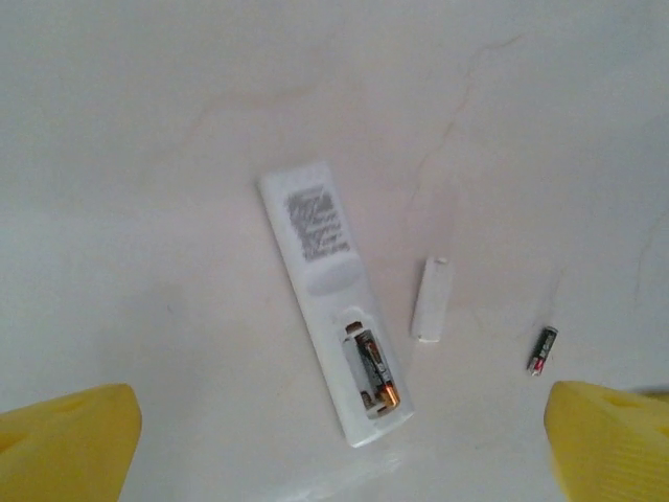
Width across the remote at (313, 261), please. (in millimeters) No need to be exact.
48
What would the remote at (313, 261) measure tip to tip? (in millimeters) No need to be exact.
180
How far does the bench at (157, 126) sit from the remote at (313, 261)? (in millimeters) No need to be exact.
125
